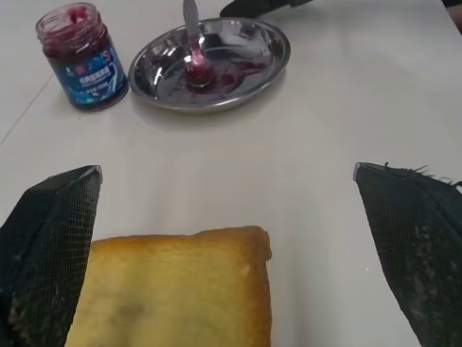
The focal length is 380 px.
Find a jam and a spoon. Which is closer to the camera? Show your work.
Jam: at (73, 35), depth ≈ 28.7 cm
Spoon: at (200, 70), depth ≈ 32.8 cm
Depths: 28.7 < 32.8
Answer: jam
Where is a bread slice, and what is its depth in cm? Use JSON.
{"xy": [170, 302], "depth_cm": 17.4}
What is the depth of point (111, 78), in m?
0.319
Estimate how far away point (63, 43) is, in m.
0.286
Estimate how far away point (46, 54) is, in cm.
29.5
